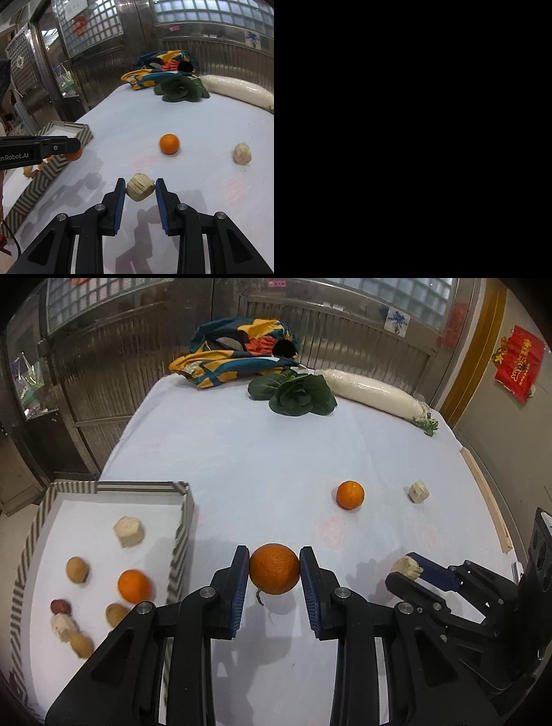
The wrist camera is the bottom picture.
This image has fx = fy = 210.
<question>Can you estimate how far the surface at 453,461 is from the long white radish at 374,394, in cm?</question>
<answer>26.1</answer>
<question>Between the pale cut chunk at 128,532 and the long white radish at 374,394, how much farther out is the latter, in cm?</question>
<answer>22.7</answer>
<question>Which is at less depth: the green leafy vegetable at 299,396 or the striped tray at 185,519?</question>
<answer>striped tray</answer>
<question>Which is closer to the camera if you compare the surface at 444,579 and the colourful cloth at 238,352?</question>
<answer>surface at 444,579</answer>
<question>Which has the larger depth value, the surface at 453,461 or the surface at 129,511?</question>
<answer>surface at 453,461</answer>
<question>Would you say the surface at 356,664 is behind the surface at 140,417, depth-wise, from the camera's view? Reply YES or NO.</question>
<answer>NO</answer>
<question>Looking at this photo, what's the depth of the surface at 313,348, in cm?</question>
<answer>50.2</answer>
